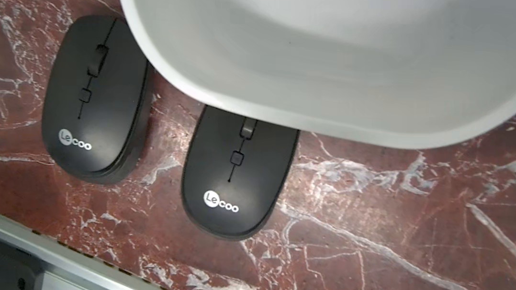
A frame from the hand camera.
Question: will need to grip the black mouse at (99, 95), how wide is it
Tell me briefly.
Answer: About 6.0 cm across.

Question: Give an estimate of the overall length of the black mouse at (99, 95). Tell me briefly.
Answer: I'd put the black mouse at (99, 95) at 9.0 cm.

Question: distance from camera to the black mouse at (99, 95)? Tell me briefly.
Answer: Maybe 18.1 cm.

